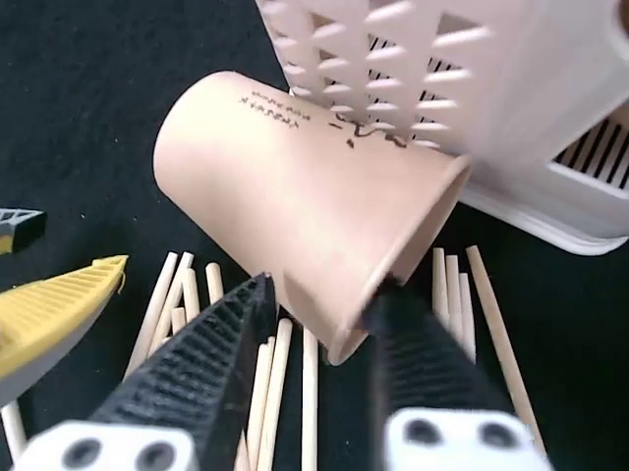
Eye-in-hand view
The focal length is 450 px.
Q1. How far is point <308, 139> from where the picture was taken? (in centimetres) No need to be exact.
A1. 13

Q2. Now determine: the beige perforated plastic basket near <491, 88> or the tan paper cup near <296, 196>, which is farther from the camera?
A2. tan paper cup

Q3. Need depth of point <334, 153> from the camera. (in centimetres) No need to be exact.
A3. 13

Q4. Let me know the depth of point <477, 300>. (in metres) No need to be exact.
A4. 0.17

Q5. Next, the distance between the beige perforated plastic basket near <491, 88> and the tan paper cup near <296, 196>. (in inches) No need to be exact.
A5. 2

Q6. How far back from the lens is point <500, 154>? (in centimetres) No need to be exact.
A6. 13

